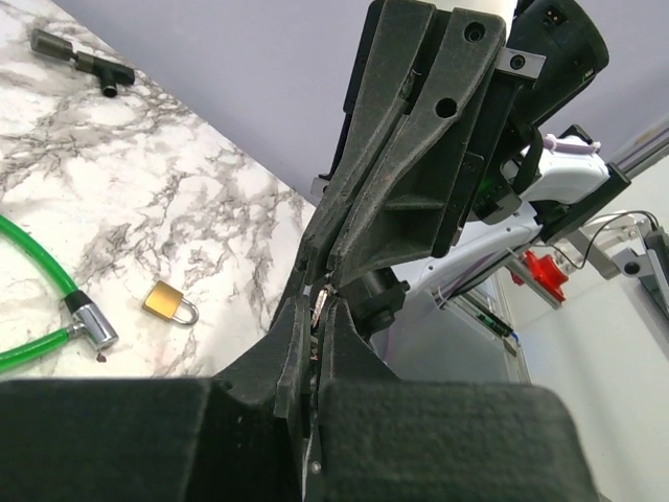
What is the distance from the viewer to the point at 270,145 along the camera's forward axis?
739 millimetres

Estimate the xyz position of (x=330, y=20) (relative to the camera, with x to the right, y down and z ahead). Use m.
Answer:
(-0.011, -0.355, 0.613)

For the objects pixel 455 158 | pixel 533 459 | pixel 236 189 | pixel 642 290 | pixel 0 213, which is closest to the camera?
pixel 533 459

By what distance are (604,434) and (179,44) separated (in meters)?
2.585

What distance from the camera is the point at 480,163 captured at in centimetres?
18.1

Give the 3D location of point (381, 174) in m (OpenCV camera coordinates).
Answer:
(0.015, -0.029, 0.143)

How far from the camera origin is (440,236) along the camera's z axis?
0.191 metres

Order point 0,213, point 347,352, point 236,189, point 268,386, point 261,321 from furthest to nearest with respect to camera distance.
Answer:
point 236,189, point 261,321, point 0,213, point 347,352, point 268,386

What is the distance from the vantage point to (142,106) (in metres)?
0.616

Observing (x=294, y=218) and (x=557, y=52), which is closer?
(x=557, y=52)

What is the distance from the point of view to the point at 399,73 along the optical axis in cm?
16.2

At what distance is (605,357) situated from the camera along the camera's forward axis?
7.815 feet

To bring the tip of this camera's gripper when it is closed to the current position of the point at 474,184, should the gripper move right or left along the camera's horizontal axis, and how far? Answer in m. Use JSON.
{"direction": "right", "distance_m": 0.068}

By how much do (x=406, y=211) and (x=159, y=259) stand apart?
37.6cm

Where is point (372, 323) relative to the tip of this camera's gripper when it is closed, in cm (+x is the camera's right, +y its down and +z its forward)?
(4.7, 6.0, 33.1)

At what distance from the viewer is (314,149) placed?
73.5 centimetres

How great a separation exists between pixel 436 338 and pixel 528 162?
1.691ft

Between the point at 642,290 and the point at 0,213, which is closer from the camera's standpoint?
the point at 0,213

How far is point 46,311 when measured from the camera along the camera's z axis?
0.362m

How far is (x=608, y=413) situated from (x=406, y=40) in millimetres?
2659

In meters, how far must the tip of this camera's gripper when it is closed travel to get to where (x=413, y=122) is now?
0.078

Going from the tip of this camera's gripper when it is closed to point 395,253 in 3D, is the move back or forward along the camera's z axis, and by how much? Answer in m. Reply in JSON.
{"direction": "forward", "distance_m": 0.027}

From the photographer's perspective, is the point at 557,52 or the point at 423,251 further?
the point at 557,52

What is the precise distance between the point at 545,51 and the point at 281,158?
57.5 centimetres

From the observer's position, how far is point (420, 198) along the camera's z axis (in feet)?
0.590

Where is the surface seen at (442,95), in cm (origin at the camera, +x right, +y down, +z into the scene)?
(4.0, -6.2, 15.7)

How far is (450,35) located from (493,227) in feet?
1.181
